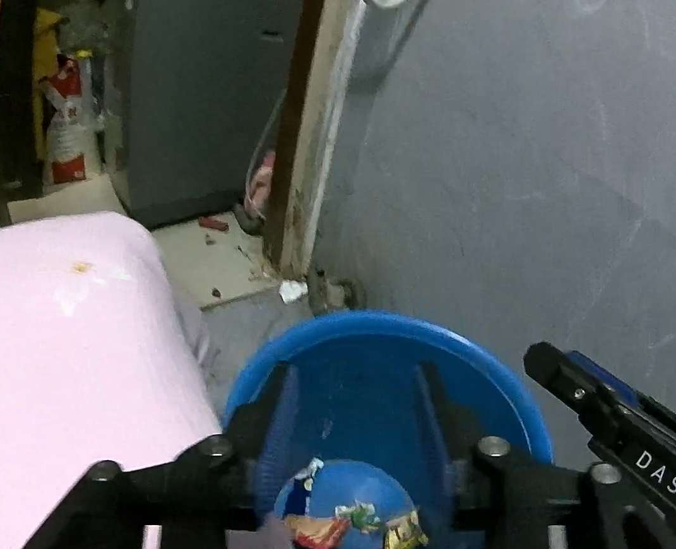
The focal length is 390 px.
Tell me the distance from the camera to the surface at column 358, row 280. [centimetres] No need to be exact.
102 centimetres or so.

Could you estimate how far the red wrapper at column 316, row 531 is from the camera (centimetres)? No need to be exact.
Its depth is about 41 centimetres.

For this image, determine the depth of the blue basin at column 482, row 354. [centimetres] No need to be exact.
Maybe 36 centimetres.

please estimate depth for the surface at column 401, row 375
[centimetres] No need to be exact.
The surface at column 401, row 375 sits about 41 centimetres away.

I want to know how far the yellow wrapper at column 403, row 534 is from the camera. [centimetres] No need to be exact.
Roughly 43 centimetres.

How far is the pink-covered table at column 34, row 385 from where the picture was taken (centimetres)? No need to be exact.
Roughly 14 centimetres from the viewpoint.

